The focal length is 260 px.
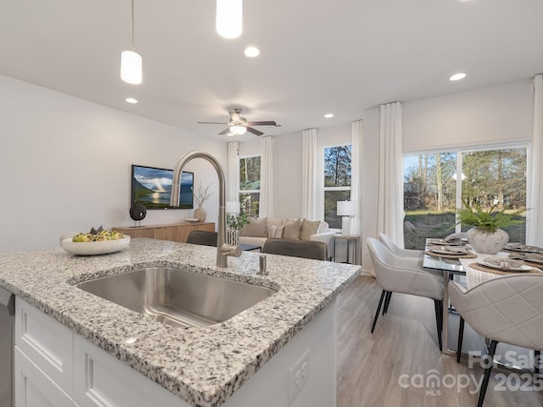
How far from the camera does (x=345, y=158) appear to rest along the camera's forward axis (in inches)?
206

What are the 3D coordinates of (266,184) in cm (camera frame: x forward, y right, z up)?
(593, -12, 43)

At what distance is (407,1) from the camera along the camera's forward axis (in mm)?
2044

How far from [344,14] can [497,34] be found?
152 cm

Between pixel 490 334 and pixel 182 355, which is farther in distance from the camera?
pixel 490 334

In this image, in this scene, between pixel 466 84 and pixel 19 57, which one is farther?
pixel 466 84

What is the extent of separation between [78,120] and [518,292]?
504cm

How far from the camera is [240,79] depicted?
323 cm

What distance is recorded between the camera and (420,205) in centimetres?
418

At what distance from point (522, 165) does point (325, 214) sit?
9.77 feet

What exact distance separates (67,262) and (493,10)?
11.4 ft

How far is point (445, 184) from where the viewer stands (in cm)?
402

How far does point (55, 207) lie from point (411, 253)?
4.76 m

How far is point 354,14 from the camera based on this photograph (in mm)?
2176

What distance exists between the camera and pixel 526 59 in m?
2.92

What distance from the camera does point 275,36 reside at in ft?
7.95

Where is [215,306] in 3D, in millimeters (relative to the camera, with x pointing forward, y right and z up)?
(1099, -242, -441)

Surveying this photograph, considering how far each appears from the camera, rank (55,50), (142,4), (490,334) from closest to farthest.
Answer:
(490,334)
(142,4)
(55,50)

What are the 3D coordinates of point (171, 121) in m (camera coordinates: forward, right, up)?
(4.90, -1.93, 1.57)

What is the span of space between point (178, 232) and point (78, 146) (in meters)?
2.08

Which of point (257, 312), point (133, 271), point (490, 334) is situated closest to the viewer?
point (257, 312)

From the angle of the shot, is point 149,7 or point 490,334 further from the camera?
point 149,7

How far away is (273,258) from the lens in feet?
4.48
